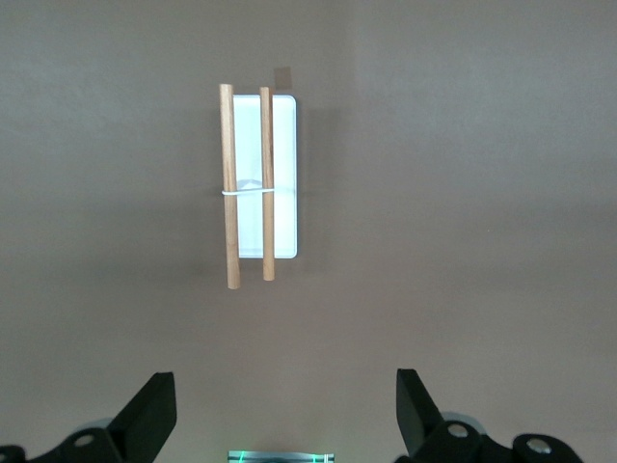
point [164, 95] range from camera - 21 in
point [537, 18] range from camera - 20 in
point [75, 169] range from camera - 22 in
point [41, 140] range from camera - 22 in
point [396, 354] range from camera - 25 in
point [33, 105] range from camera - 21 in
